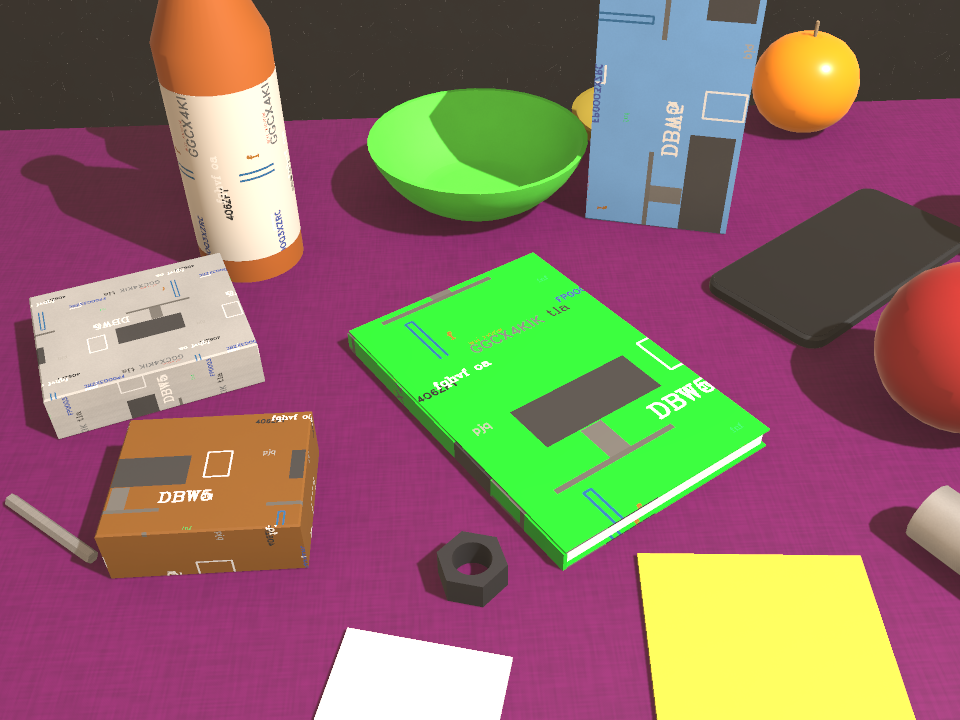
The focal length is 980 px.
I need the width of the nut.
~2.8 cm
How wide do my fingers need to spread to hold the box at pixel 141,344?
~10.0 cm
From the camera's point of view, is the phone or the nut farther away?
The phone
Need depth of the book from the camera.
~46.7 cm
